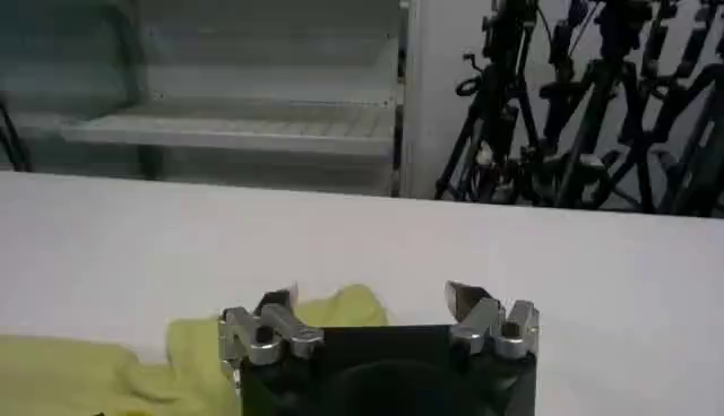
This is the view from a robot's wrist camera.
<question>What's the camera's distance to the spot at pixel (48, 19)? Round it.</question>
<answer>38 in</answer>
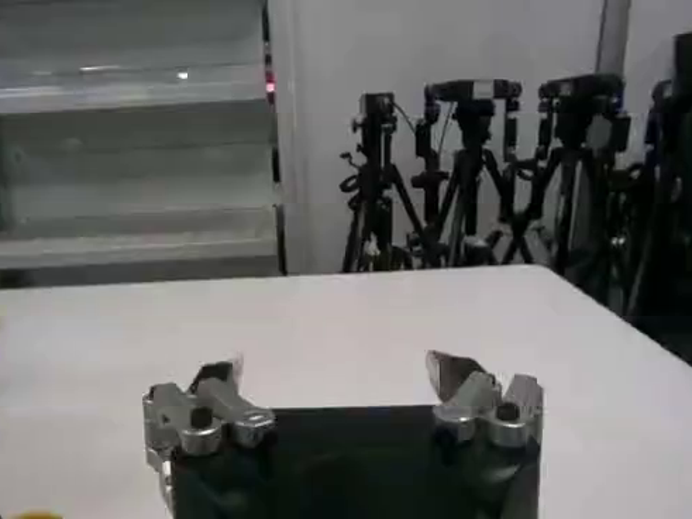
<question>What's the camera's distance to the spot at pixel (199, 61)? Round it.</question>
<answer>55 in</answer>
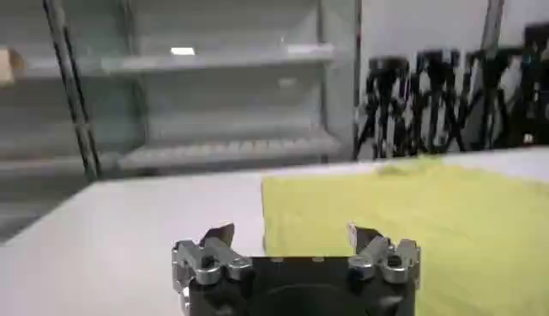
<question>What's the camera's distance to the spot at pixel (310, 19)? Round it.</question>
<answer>55 in</answer>
